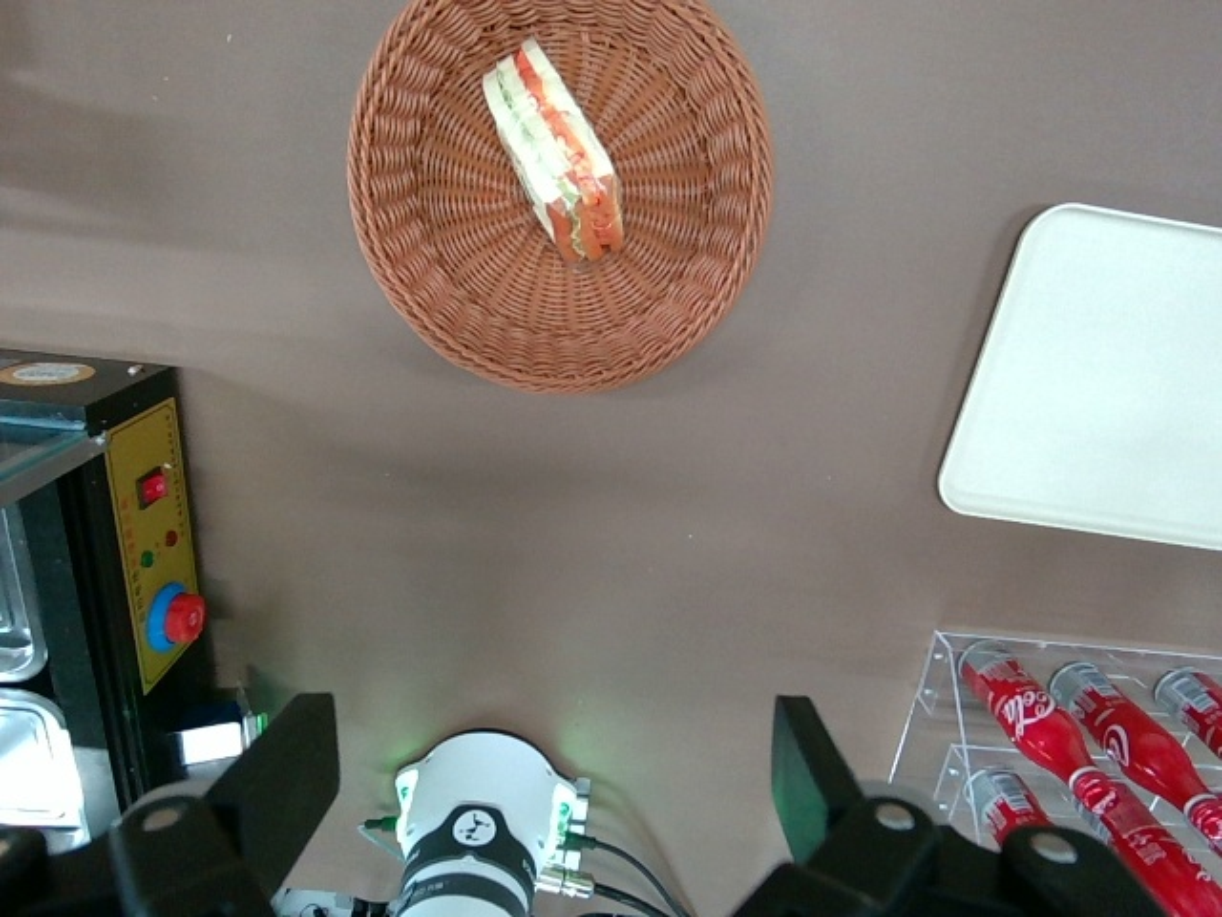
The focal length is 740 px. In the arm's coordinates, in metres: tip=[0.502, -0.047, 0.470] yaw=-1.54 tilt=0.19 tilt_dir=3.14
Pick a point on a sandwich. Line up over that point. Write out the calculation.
Sandwich: at (562, 163)
Spot straight below the gripper: (600, 336)
Offset right in the picture ≈ -0.019 m
Offset up in the picture ≈ 0.124 m
Picture right, in the arm's axes = (cos(yaw), sin(yaw)) = (cos(-1.54), sin(-1.54)) = (0.031, -1.000)
Picture up, in the arm's axes = (-sin(yaw), cos(yaw)) = (1.000, 0.031)
Move = offset right × picture right + offset up × picture up = -0.019 × (0.031, -1.000) + 0.124 × (1.000, 0.031) = (0.123, 0.023) m
New position = tip + move = (0.502, -0.047) + (0.123, 0.023) = (0.625, -0.024) m
Distance to move = √(0.123² + 0.023²) = 0.125 m
Lined up before moving (within 0.02 m)? 0.125 ≥ 0.02, so no
